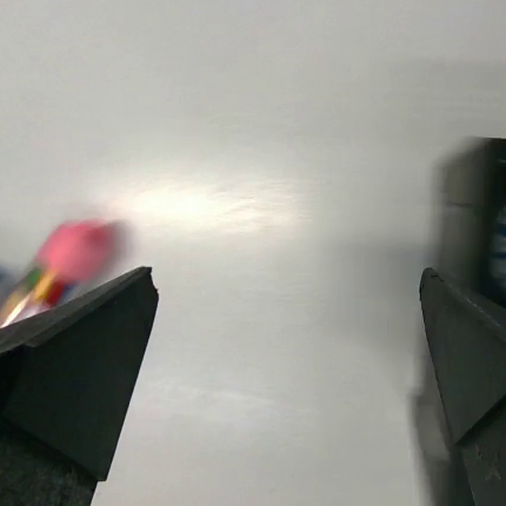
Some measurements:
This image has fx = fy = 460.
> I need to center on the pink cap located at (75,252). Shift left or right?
I'd say left.
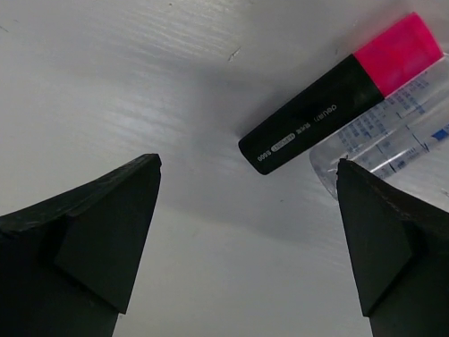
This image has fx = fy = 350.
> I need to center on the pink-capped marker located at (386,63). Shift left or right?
I'd say right.
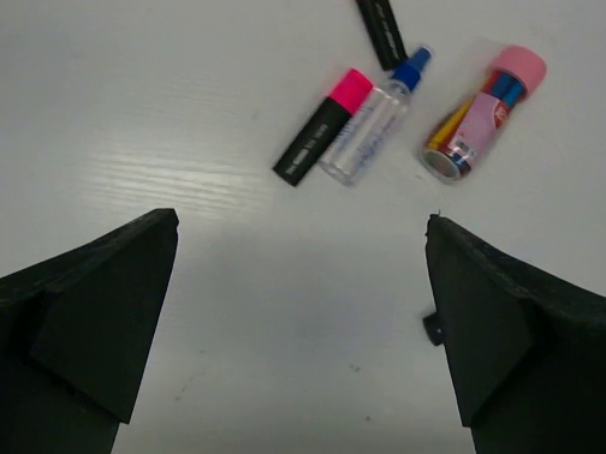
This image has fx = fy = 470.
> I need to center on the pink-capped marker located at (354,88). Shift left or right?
I'd say right.
